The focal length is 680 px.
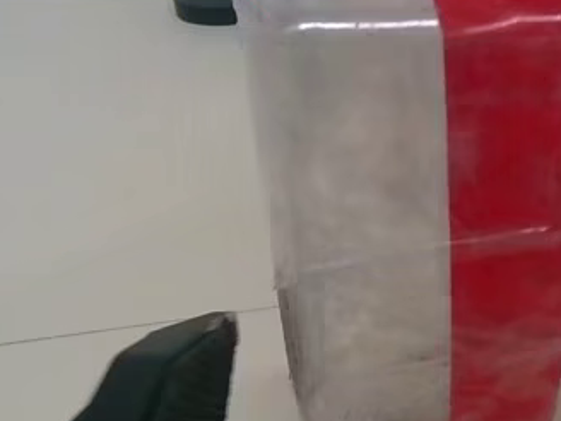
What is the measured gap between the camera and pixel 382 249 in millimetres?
67

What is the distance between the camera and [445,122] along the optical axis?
0.061m

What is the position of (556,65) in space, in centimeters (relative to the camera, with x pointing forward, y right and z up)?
(5.9, 2.5, 1.3)

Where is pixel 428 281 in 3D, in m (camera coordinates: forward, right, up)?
(0.066, 0.015, -0.007)

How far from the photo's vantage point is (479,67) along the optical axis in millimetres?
59

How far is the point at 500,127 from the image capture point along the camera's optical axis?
2.39 inches

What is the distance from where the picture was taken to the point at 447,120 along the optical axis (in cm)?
6.1

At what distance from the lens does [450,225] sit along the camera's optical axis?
64mm

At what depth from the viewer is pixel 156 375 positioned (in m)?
0.076

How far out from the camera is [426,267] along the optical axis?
66 millimetres

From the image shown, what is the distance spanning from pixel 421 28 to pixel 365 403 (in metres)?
0.040

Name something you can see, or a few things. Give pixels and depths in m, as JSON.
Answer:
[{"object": "bottle", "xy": [491, 250], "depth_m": 0.064}]
